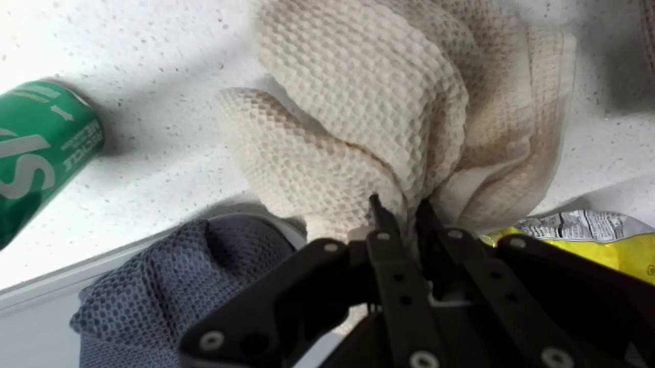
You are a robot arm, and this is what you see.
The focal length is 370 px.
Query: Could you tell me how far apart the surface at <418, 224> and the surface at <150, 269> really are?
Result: 0.174 meters.
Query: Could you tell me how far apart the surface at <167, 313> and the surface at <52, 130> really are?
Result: 0.129 meters.
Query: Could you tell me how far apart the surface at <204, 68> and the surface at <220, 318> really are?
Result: 0.181 meters.
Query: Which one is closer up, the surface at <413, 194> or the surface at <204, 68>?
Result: The surface at <413, 194>.
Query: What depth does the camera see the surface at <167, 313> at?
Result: 0.244 meters.
